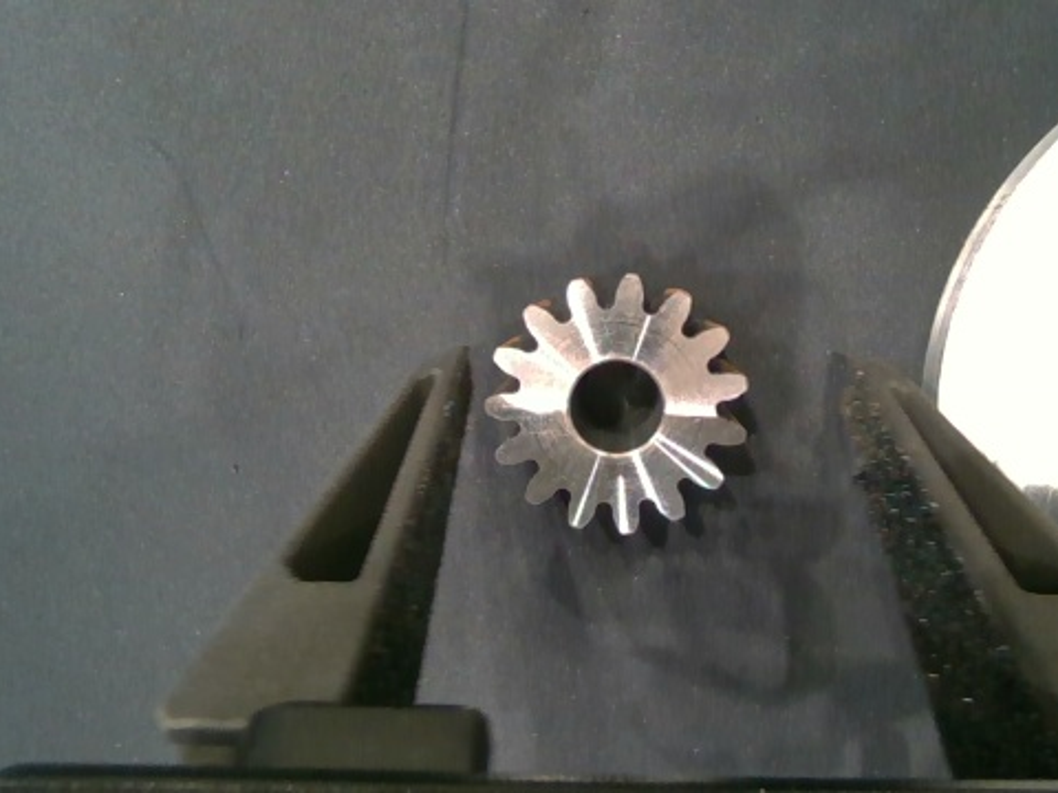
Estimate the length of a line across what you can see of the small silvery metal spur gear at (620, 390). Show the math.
Actual size: about 3.7 cm
Edges: (602, 503), (639, 279)
Apparent size = sqrt((639 - 602)^2 + (503 - 279)^2) = 227 px
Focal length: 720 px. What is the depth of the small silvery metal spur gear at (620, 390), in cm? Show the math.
Distance = focal length * actual size / apparent size = 720 * 3.7 / 227 = 11.7 cm
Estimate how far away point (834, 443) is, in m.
0.140
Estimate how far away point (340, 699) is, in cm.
6.6
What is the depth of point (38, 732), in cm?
15.5
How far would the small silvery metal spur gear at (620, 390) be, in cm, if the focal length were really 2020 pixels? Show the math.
Distance = focal length * actual size / apparent size = 2020 * 3.7 / 227 = 32.9 cm
